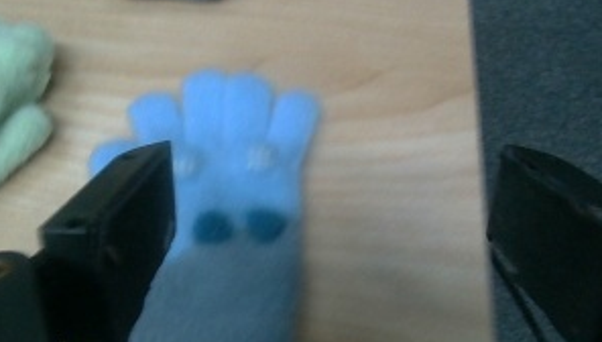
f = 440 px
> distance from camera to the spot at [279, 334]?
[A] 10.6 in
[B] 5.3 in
[B] 5.3 in
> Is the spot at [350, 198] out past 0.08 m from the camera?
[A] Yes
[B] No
[A] Yes
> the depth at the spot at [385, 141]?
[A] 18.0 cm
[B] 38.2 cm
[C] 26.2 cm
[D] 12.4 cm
[A] 18.0 cm
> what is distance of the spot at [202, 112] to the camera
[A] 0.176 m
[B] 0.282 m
[A] 0.176 m
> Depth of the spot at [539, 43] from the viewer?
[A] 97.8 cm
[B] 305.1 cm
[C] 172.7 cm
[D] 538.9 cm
[A] 97.8 cm
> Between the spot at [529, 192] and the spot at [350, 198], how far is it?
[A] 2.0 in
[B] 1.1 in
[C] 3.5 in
[C] 3.5 in
